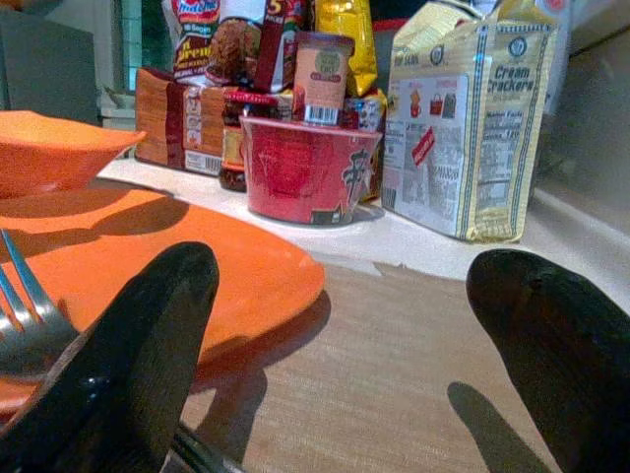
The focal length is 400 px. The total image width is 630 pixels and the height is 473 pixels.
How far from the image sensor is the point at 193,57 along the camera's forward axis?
1.611 ft

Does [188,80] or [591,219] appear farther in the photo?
[188,80]

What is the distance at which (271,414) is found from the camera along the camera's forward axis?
124 mm

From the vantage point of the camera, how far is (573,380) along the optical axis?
0.221 feet

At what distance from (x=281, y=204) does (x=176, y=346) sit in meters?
0.270

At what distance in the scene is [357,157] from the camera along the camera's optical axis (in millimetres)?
334

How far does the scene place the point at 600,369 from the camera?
6.1 cm

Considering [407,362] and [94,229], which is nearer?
[407,362]

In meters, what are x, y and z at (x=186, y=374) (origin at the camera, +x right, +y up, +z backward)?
(-0.026, -0.028, -0.081)

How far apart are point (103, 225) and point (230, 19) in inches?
12.13

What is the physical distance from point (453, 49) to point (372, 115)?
134mm

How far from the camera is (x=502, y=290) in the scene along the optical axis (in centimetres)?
8.7

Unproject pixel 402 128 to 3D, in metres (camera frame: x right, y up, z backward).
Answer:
(0.090, 0.106, -0.406)

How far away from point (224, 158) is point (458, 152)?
24.9cm

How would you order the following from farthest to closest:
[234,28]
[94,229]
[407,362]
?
[234,28] > [94,229] > [407,362]

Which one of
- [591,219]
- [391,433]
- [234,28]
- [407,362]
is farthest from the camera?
[234,28]

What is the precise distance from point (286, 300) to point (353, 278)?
0.267 ft

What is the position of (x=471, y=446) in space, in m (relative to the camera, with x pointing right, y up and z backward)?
(0.047, -0.064, -0.120)

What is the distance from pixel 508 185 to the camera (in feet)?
1.161

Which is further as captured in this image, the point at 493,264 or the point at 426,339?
the point at 426,339

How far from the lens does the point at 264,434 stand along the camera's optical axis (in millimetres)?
116

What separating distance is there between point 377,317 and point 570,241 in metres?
0.259

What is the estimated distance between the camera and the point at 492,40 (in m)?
0.300
